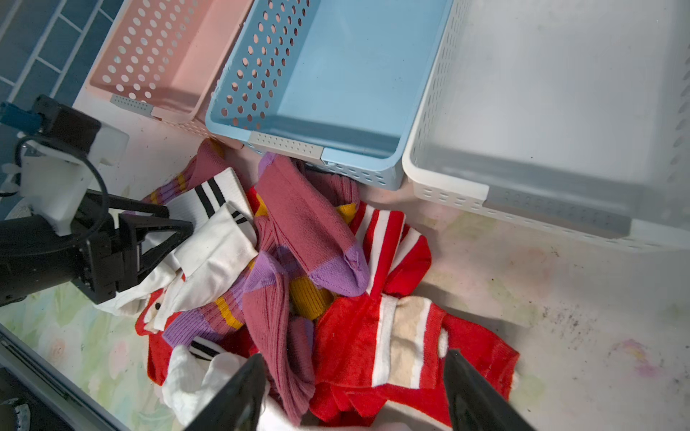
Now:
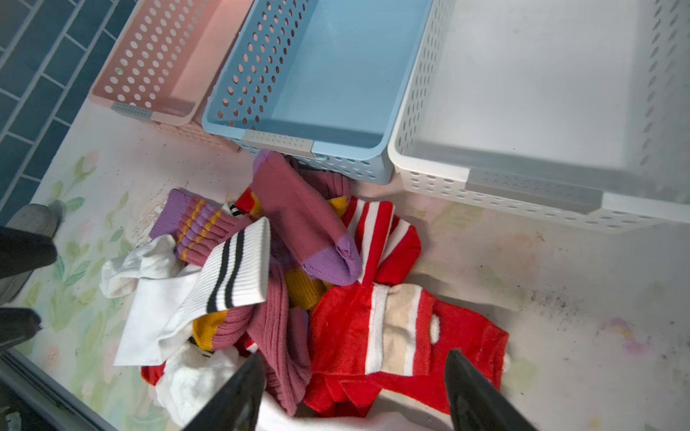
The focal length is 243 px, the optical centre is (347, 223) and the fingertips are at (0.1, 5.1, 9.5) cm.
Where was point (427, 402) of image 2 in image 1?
[433, 415]
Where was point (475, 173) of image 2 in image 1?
[495, 191]
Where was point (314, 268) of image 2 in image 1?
[321, 278]
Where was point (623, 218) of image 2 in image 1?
[648, 242]
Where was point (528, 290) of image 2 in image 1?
[540, 306]
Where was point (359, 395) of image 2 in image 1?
[365, 405]
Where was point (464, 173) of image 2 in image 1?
[483, 191]
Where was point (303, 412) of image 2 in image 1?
[308, 421]
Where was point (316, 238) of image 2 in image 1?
[323, 247]
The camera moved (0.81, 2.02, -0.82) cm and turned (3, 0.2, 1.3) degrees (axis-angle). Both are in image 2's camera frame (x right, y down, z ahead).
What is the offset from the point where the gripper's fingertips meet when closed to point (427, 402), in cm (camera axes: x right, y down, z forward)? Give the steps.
Same point in image 1: (433, 415)
Lens distortion: small
Without the rotation = (433, 415) rotated by (-3, -0.2, -1.3) degrees = (441, 434)
Shift in y = 434 - 402 = 32 px
Pixels from centre = 434 - 223 = 211 px
Depth = (focal length × move down - pixels from centre × move ahead) / shift = (243 × 2.02 - 211 × (-0.82)) / 32 = (490.86 - (-173.02)) / 32 = 663.88 / 32 = 20.7 cm
Right of the camera ≈ 6.9 cm
Down from the camera ≈ 14.3 cm
Offset = (right, down, depth) - fingertips = (6.9, 14.3, 20.7) - (0.1, 5.1, 9.5) = (6.8, 9.2, 11.2) cm
Between the fingers? no
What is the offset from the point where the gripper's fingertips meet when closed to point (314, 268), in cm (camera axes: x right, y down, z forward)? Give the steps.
Same point in image 1: (321, 278)
Lens distortion: small
Without the rotation = (321, 278) rotated by (-3, -0.2, -1.3) degrees = (321, 292)
Shift in y = 292 - 268 = 24 px
Pixels from centre = 292 - 223 = 69 px
Depth = (focal length × move down - pixels from centre × move ahead) / shift = (243 × 2.02 - 69 × (-0.82)) / 24 = (490.86 - (-56.58)) / 24 = 547.44 / 24 = 22.8 cm
Right of the camera ≈ -3.1 cm
Down from the camera ≈ 4.0 cm
Offset = (right, down, depth) - fingertips = (-3.1, 4.0, 22.8) - (0.1, 5.1, 9.5) = (-3.2, -1.1, 13.3) cm
Between the fingers? no
